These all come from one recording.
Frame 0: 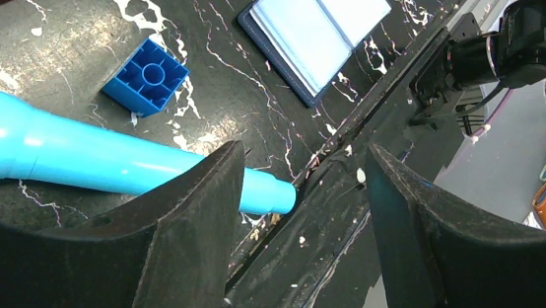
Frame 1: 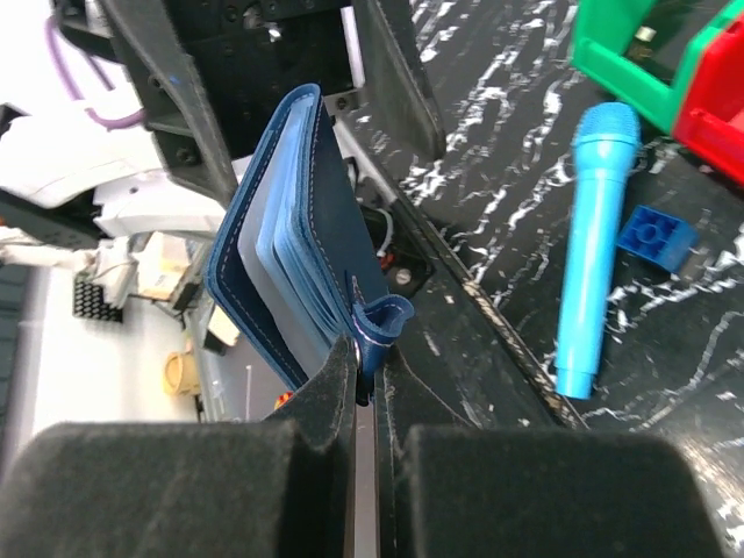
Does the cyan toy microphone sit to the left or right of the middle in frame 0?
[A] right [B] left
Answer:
[B]
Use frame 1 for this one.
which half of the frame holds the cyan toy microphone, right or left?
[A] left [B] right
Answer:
[B]
